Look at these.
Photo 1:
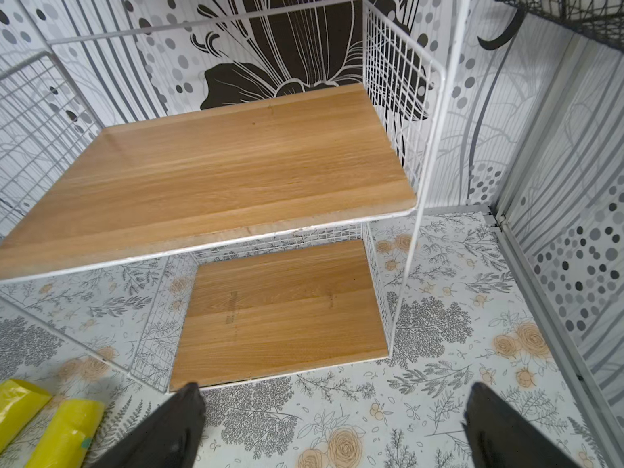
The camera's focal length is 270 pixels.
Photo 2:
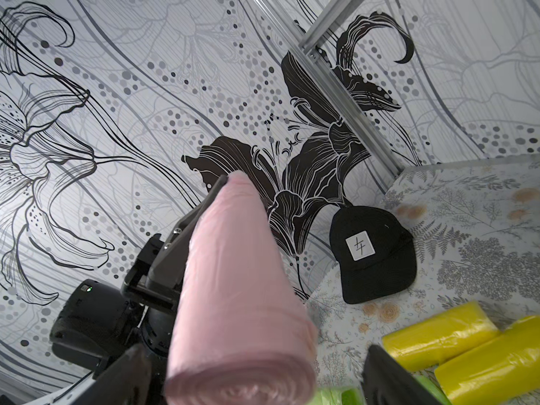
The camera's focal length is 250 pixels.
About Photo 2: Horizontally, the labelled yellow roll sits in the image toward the right.
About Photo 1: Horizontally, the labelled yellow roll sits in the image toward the left.
